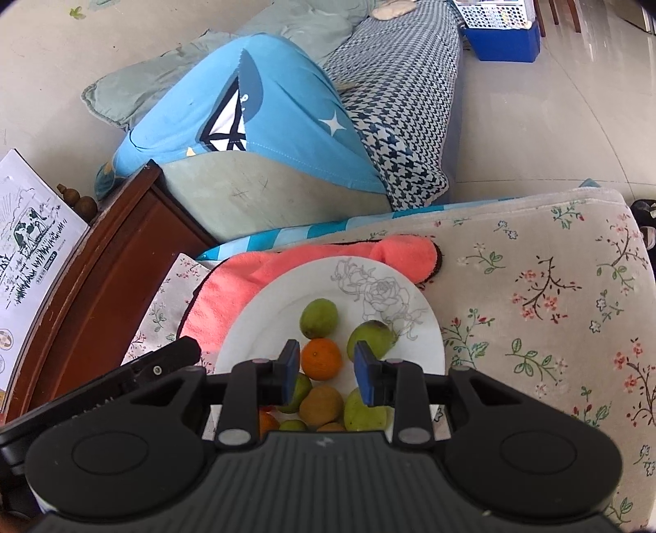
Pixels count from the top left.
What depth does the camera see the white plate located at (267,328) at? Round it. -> Roughly 28 cm
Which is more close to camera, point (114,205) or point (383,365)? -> Point (383,365)
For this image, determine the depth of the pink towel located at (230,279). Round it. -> Roughly 33 cm
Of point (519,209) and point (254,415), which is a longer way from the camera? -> Point (519,209)
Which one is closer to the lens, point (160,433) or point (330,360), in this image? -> Point (160,433)
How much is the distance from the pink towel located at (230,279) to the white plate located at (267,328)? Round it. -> Roughly 9 cm
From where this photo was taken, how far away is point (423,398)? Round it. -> Roughly 7 cm
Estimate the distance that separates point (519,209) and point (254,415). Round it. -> Roughly 27 cm
